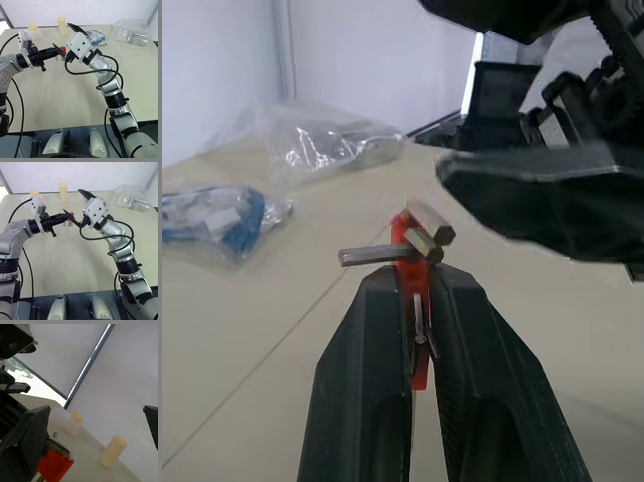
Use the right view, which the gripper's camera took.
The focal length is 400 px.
[request] Could you estimate how far the short bare metal rod near x=371, y=255 is from the camera?
A) 6.4 cm
B) 9.2 cm
[reply] B
[request] depth from camera for the surface at x=610, y=21
A) 11.3 cm
B) 2.0 cm
C) 3.5 cm
D) 6.3 cm
[reply] A
[request] What distance separates the surface at x=326, y=387 from the camera?
A) 28.8 cm
B) 2.9 cm
C) 6.2 cm
D) 13.4 cm
[reply] C
[request] depth of the surface at x=620, y=81 relative to the surface at x=440, y=166, how much more
A) 3.7 cm
B) 16.5 cm
C) 1.8 cm
D) 7.8 cm
[reply] A
[request] Is the surface at x=470, y=181 less than 5.1 cm out from the lens?
A) No
B) Yes
[reply] A
[request] I want to know how far the surface at x=431, y=335 is from the camera.
A) 14.1 cm
B) 8.3 cm
[reply] B
[request] Quick one: depth of the surface at x=281, y=355?
A) 59.6 cm
B) 29.9 cm
[reply] B
[request] What is the true 3D distance from the short bare metal rod near x=371, y=255 to the surface at x=440, y=166?
A) 5.8 cm
B) 2.8 cm
[reply] B
